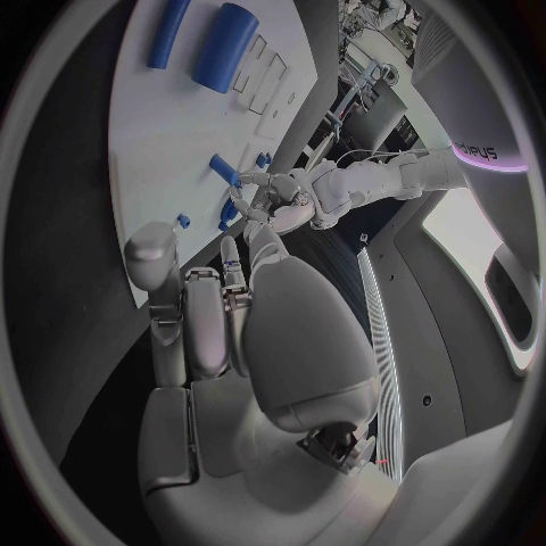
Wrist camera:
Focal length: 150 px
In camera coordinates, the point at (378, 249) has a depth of 8.7 feet.
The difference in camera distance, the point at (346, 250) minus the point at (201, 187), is 8.5 feet.
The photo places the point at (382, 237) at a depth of 8.8 feet.
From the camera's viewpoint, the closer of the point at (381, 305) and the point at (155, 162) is the point at (155, 162).
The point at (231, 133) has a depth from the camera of 0.6 feet.
